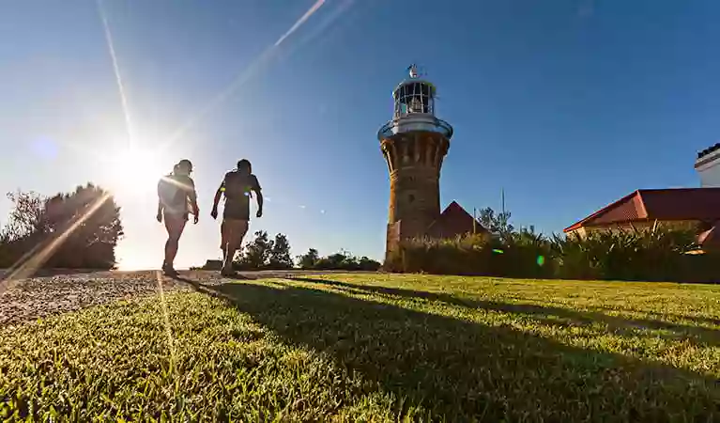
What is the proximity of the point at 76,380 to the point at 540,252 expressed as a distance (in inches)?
465

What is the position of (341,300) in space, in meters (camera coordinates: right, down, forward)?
(-0.17, 0.80, 3.41)

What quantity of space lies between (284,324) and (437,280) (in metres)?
5.77

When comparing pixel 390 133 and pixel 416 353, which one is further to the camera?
pixel 390 133

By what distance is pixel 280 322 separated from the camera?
2.19 meters

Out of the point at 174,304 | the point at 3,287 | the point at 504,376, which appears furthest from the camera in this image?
the point at 3,287

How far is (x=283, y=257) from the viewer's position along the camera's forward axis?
24719 mm

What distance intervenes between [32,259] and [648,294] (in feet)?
54.1

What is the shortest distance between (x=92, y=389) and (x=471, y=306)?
2.66 m

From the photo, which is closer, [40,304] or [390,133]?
[40,304]

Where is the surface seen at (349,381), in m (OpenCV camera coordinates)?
(-0.03, 0.55, 1.22)

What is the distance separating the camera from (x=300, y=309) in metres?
2.74

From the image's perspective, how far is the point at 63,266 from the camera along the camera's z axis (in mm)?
13422

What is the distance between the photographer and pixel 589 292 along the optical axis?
16.6 ft

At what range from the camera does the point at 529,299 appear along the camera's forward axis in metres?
3.93

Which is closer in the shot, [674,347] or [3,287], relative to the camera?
[674,347]

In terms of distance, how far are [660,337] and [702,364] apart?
561 mm

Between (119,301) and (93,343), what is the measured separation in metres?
1.69

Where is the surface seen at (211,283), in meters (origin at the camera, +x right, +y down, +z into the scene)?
(-2.06, 1.00, 5.27)

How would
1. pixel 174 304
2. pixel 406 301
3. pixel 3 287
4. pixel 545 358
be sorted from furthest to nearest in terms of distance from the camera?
pixel 3 287 → pixel 406 301 → pixel 174 304 → pixel 545 358

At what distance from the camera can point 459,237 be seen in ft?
43.8

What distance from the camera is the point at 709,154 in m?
36.9

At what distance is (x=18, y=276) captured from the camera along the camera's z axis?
601 centimetres
